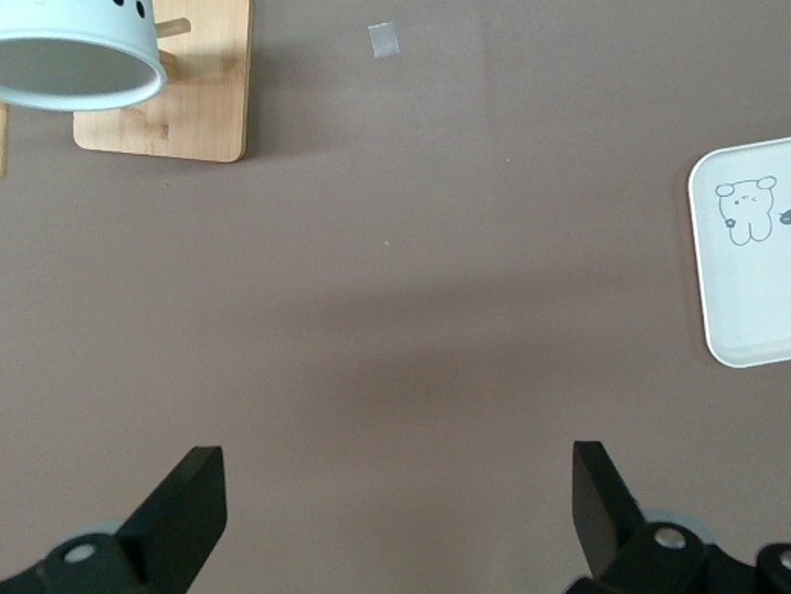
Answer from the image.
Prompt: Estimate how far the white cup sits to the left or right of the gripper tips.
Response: Left by 6.5 in.

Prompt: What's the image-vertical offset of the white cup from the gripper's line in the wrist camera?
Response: Up by 5.6 in.

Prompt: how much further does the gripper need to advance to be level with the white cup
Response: 4.7 in.

